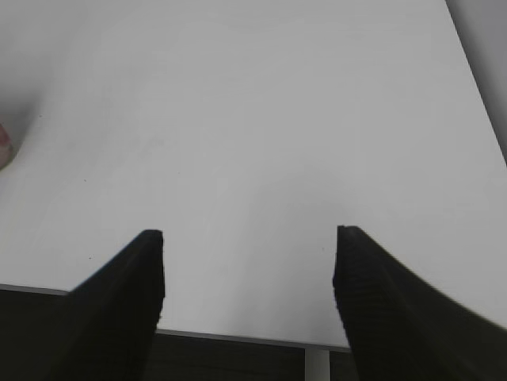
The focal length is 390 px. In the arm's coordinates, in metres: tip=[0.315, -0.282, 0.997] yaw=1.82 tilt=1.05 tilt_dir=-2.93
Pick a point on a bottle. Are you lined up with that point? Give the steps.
Bottle: at (5, 147)
Spot straight below the gripper: (228, 380)
Offset right in the image: about -0.246 m
Offset up in the image: about 0.228 m
Image right, in the arm's axes = (cos(yaw), sin(yaw)) = (cos(1.82), sin(1.82)) = (-0.247, 0.969)
Image up, in the arm's axes = (-sin(yaw), cos(yaw)) = (-0.969, -0.247)
Move = offset right * image right + offset up * image up = -0.246 * (-0.247, 0.969) + 0.228 * (-0.969, -0.247) = (-0.160, -0.295) m
New position = tip + move = (0.315, -0.282) + (-0.160, -0.295) = (0.155, -0.577) m
Distance to move = sqrt((-0.160)^2 + (-0.295)^2) = 0.336 m
Lined up (within 0.02 m)? 0.336 >= 0.02, so no
